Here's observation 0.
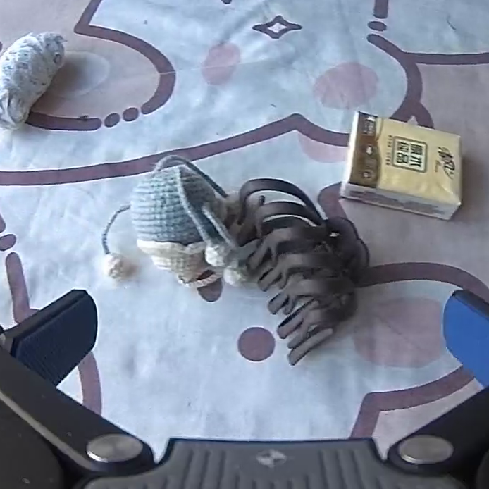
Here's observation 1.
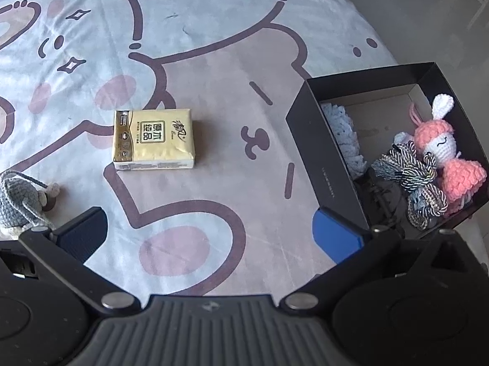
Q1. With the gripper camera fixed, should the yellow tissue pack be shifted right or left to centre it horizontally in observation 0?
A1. left

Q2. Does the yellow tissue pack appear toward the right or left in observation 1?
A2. left

